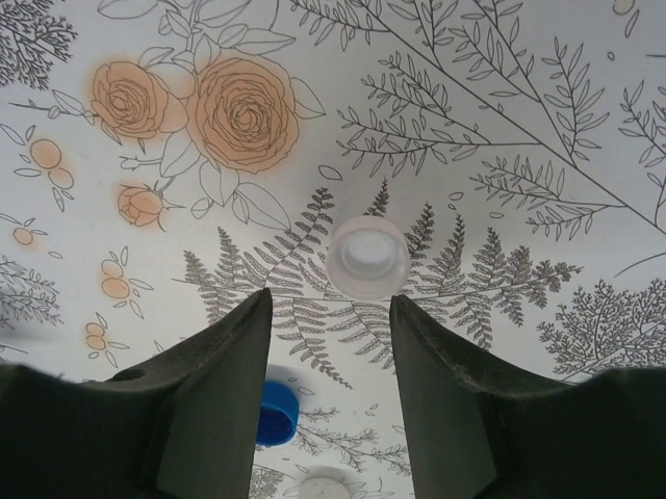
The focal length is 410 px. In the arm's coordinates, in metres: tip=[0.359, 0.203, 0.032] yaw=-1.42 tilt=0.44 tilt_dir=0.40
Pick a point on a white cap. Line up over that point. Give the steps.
White cap: pixel (366, 257)
Where the gripper would land: (336, 273)
Gap right in the picture ≈ 0.013 m
Gap up in the picture ≈ 0.009 m
Picture right, in the arm's axes = (cos(yaw), sin(yaw)) = (cos(-1.42), sin(-1.42)) = (0.150, -0.989)
Picture up, in the arm's axes = (-sin(yaw), cos(yaw)) = (0.989, 0.150)
Move = gap right × picture right + gap up × picture up = 0.013 × (0.150, -0.989) + 0.009 × (0.989, 0.150) = (0.011, -0.012) m
New position = tip + move = (0.359, 0.203) + (0.011, -0.012) = (0.370, 0.191) m
Distance to move = √(0.011² + (-0.012)²) = 0.016 m
Lined up already (within 0.02 m)? 0.016 < 0.02, so yes
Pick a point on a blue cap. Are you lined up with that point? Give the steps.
Blue cap: pixel (276, 411)
Where the gripper would land: (336, 273)
Gap right in the picture ≈ -0.029 m
Gap up in the picture ≈ -0.077 m
Picture right, in the arm's axes = (cos(yaw), sin(yaw)) = (cos(-1.42), sin(-1.42)) = (0.150, -0.989)
Picture up, in the arm's axes = (-sin(yaw), cos(yaw)) = (0.989, 0.150)
Move = gap right × picture right + gap up × picture up = -0.029 × (0.150, -0.989) + (-0.077) × (0.989, 0.150) = (-0.081, 0.017) m
New position = tip + move = (0.359, 0.203) + (-0.081, 0.017) = (0.278, 0.220) m
Distance to move = √((-0.081)² + 0.017²) = 0.083 m
Lined up (within 0.02 m)? 0.083 ≥ 0.02, so no
